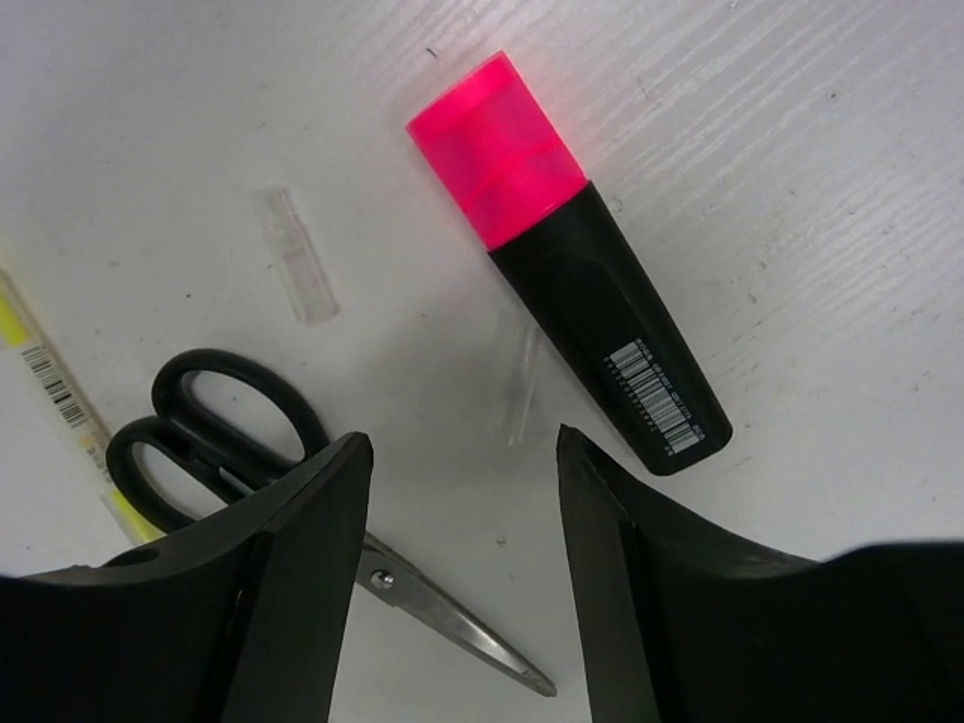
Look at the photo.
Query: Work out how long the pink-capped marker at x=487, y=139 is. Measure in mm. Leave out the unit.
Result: 103
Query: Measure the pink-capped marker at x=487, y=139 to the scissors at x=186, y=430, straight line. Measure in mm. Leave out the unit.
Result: 112
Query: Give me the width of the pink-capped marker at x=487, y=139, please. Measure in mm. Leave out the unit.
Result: 26
